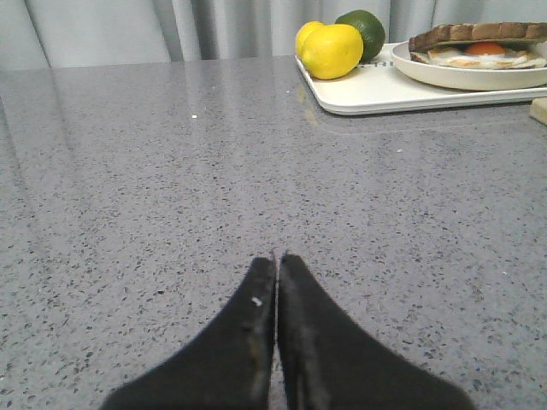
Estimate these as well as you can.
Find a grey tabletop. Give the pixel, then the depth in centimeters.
[155, 188], 30.3 cm
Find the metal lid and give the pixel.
The camera can't see the metal lid from here.
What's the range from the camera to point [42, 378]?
16.8 cm.
